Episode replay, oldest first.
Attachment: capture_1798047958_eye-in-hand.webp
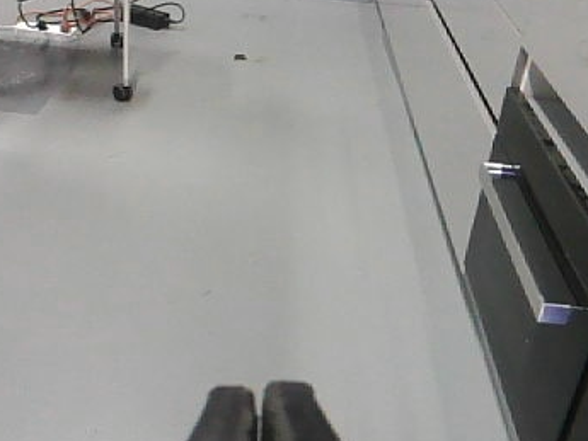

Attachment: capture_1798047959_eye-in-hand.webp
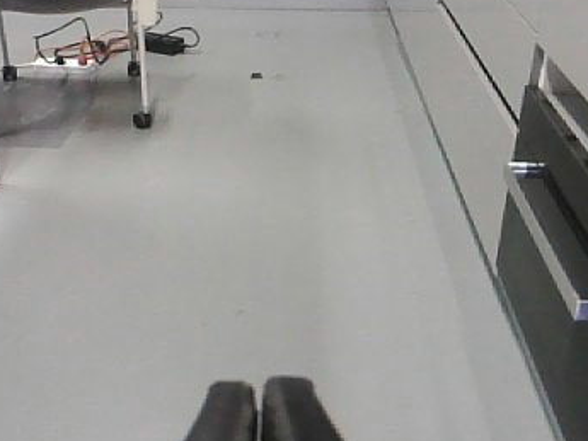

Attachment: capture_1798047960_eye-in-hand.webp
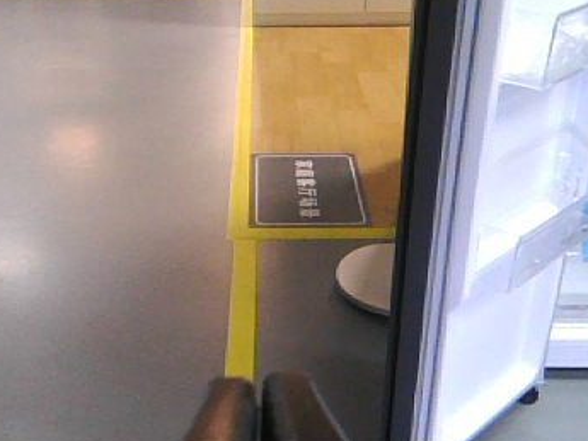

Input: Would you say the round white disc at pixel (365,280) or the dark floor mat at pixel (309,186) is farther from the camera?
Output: the dark floor mat
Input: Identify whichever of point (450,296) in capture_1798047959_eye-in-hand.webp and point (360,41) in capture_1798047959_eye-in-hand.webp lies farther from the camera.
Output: point (360,41) in capture_1798047959_eye-in-hand.webp
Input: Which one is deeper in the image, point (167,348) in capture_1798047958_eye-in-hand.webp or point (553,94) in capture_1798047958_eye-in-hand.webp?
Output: point (167,348) in capture_1798047958_eye-in-hand.webp
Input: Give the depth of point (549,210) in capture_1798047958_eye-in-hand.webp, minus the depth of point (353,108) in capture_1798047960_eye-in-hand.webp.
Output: -5.1 feet
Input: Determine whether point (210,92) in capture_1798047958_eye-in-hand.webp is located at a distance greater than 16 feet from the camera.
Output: no
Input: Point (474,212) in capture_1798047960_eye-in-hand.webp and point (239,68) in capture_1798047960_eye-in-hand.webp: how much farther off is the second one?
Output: 6.8 feet
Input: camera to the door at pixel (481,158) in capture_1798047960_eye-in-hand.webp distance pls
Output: 3.3 feet
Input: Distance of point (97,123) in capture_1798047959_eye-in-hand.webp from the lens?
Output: 8.7 feet
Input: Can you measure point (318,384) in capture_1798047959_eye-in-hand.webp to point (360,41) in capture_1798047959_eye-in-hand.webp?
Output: 7.3 feet
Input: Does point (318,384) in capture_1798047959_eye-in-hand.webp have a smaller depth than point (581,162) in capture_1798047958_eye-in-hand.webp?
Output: no
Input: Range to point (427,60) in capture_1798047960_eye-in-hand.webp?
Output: 3.2 feet
